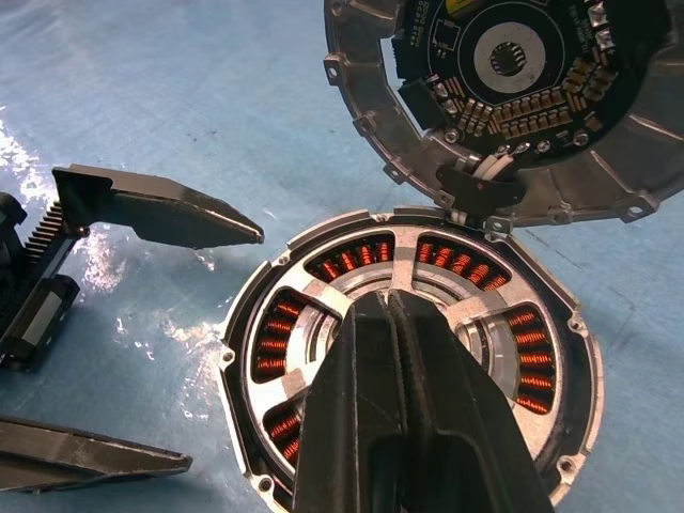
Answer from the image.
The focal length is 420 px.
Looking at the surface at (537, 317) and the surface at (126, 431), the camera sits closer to the surface at (537, 317).
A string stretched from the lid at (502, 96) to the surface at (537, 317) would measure 5.6 centimeters.
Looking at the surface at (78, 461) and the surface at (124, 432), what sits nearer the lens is the surface at (78, 461).
